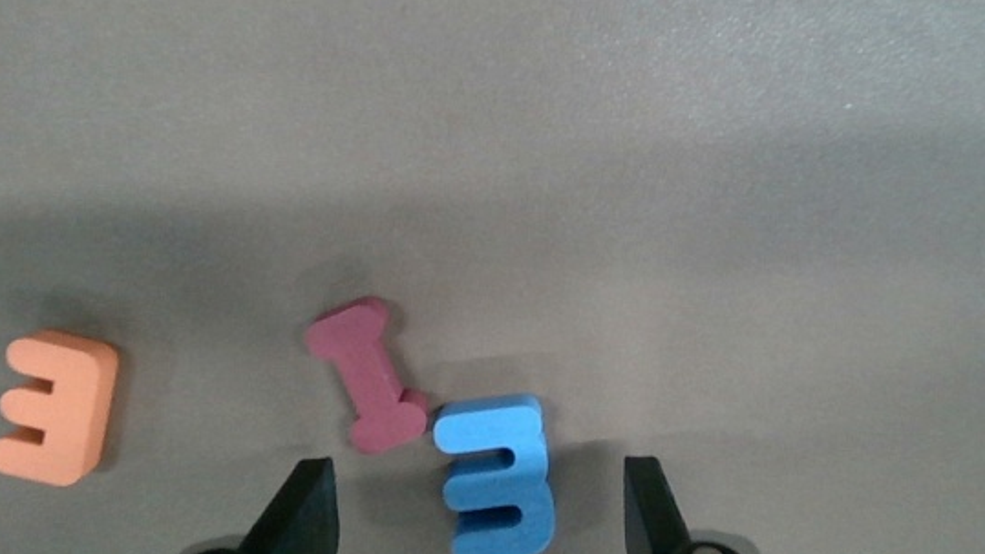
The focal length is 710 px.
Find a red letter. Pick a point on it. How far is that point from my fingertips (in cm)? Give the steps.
Where the fingertips would meet: at (478, 487), depth ≈ 16.4 cm
Red letter: at (366, 373), depth ≈ 15.6 cm
Ahead = object depth - fingertip depth = 15.6 - 16.4 = -0.8 cm
Right of the fingertips ≈ -2.4 cm
Down from the fingertips ≈ -2.8 cm
Total distance = √(ahead² + right² + down²) = √((-0.8)² + (-2.4)² + (-2.8)²) = 3.8 cm
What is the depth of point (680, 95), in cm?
15.7
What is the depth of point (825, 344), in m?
0.165
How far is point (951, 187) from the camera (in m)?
0.161
